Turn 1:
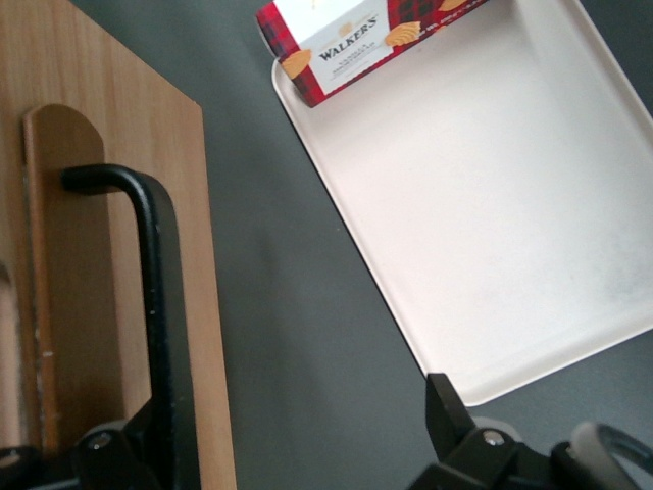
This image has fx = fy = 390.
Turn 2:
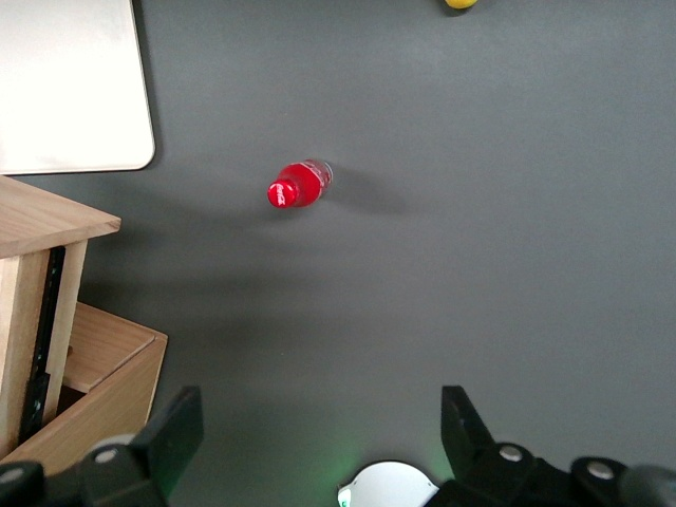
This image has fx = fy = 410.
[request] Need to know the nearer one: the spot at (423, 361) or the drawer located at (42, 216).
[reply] drawer located at (42, 216)
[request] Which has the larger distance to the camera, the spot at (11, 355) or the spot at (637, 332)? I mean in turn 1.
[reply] spot at (637, 332)
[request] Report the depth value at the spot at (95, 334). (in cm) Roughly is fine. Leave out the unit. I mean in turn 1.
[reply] 14
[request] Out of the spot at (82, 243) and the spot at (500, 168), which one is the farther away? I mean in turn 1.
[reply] spot at (500, 168)
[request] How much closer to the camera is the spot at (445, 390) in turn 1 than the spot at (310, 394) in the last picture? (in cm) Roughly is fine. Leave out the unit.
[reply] 55
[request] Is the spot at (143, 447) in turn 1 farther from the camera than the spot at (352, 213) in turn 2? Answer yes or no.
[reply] No.
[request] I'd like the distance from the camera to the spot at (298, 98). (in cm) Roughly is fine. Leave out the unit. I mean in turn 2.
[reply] 55
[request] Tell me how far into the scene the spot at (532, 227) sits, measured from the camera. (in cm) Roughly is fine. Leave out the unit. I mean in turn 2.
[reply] 57
